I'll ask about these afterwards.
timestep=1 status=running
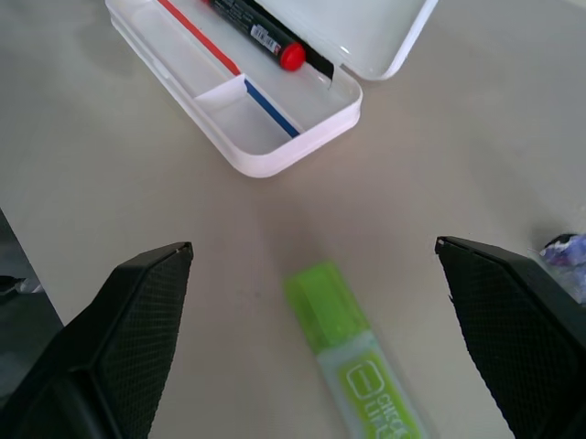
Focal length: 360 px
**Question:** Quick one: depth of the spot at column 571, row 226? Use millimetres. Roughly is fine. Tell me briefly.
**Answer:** It's 188mm away.

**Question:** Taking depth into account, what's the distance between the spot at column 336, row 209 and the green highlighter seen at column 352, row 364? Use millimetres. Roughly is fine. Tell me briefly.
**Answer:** They're about 78mm apart.

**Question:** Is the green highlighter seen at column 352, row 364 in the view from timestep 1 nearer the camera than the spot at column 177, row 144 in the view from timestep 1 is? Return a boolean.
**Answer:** true

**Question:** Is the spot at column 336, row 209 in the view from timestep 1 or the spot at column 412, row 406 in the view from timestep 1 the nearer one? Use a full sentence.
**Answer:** The spot at column 412, row 406 in the view from timestep 1 is closer to the camera.

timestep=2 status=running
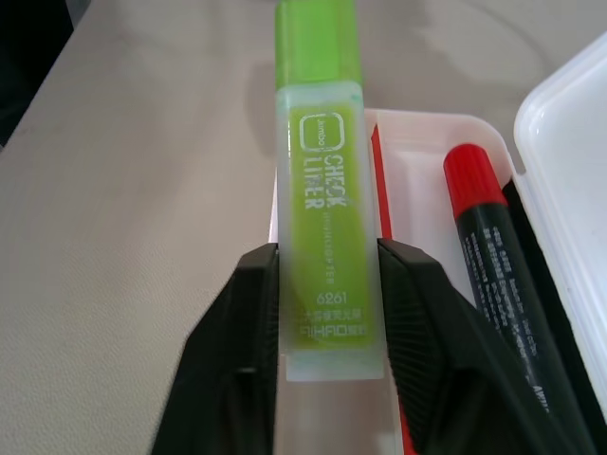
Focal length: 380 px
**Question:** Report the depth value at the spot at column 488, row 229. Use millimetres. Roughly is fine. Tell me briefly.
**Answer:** Somewhere near 120mm.

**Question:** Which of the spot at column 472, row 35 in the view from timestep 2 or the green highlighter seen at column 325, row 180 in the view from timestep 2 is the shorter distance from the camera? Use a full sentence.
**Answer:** It's the green highlighter seen at column 325, row 180 in the view from timestep 2.

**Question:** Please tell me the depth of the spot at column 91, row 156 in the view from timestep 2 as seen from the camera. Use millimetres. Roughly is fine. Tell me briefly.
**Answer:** Maybe 161mm.

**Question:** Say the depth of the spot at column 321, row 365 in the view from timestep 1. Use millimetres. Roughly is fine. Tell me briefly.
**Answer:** Approximately 162mm.

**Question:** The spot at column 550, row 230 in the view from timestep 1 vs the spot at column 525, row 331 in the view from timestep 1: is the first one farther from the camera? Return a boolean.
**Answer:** true

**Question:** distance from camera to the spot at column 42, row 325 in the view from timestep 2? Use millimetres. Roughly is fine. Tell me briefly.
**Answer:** Estimated at 122mm.

